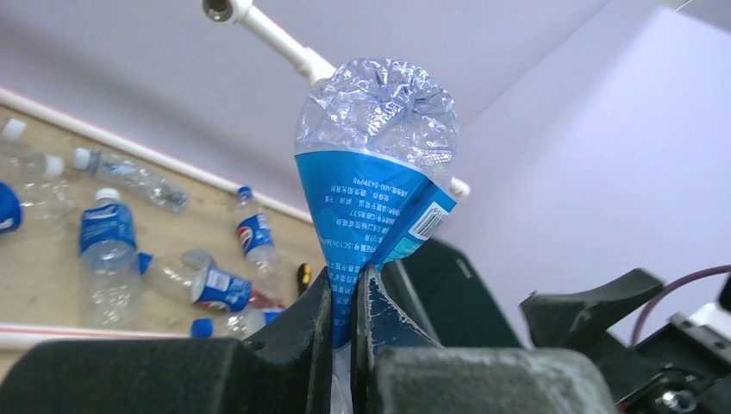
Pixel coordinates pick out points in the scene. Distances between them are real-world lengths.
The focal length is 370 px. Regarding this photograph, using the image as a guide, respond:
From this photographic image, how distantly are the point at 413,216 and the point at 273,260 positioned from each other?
2.128 ft

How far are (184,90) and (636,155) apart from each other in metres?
0.85

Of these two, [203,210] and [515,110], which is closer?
[203,210]

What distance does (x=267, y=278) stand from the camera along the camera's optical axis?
714 mm

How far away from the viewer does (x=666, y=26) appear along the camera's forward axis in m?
0.74

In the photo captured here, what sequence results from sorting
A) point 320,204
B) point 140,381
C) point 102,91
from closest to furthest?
point 140,381 < point 320,204 < point 102,91

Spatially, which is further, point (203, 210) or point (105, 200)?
point (203, 210)

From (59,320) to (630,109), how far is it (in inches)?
38.96

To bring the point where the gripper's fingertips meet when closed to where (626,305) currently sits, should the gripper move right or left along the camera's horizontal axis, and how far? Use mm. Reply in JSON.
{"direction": "right", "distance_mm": 186}

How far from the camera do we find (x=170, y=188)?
0.65m

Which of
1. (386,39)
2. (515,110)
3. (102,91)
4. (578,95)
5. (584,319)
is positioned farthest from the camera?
(515,110)

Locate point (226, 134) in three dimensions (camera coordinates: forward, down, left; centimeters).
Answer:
(74.8, -14.9, 29.1)

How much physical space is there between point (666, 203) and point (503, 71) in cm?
44.4

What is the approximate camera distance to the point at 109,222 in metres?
0.49

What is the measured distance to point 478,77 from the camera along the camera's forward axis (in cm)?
86.7

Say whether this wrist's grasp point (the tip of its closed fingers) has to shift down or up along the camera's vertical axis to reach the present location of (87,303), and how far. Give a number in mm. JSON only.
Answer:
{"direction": "down", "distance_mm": 95}

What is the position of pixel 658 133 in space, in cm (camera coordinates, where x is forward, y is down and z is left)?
(69.1, -14.2, -54.1)

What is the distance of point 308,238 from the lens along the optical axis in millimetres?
960

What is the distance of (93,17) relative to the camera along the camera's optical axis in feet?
1.75

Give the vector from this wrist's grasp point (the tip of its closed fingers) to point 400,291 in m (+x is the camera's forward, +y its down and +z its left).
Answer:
(0.222, 0.058, -0.037)

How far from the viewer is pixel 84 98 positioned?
23.77 inches

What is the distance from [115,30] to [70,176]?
229mm

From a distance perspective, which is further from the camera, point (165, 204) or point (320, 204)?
point (165, 204)

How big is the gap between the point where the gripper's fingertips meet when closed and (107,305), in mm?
485

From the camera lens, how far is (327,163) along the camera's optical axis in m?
0.12

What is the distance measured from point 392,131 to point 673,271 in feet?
2.36

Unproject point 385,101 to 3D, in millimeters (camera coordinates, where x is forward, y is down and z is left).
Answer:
(128, -37, -5)
